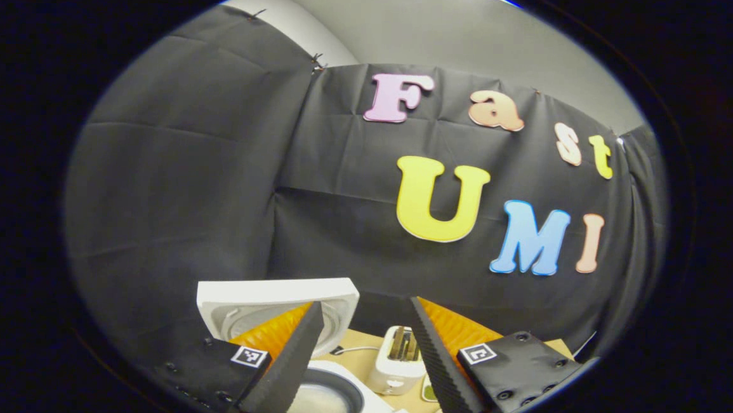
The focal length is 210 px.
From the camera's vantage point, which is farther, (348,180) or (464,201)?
(348,180)

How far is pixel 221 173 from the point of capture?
0.59 m

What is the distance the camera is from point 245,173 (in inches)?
26.76

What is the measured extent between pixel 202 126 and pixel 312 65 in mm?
737

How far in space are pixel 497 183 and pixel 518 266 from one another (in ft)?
1.28

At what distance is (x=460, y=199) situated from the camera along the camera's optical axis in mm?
705

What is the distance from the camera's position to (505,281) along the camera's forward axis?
627 millimetres

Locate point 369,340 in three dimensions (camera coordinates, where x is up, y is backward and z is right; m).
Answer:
(-0.596, -0.632, 0.016)

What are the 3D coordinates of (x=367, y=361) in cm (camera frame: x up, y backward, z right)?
(-60.0, -50.2, 0.6)

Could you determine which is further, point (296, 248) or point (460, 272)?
point (296, 248)

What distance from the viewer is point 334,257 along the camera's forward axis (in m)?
0.79

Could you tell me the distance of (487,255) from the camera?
65.6cm

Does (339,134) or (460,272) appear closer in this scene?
(460,272)

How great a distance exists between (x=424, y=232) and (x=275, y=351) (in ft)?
2.33

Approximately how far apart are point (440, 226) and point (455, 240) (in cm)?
8.5

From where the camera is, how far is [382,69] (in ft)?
2.66

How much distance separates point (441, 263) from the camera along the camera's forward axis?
0.70 meters

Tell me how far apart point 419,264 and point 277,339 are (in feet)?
2.31

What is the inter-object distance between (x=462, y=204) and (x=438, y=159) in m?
0.22

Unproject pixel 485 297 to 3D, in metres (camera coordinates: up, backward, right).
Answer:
(-0.408, -0.641, 0.485)

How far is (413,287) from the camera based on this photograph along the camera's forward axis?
714 millimetres
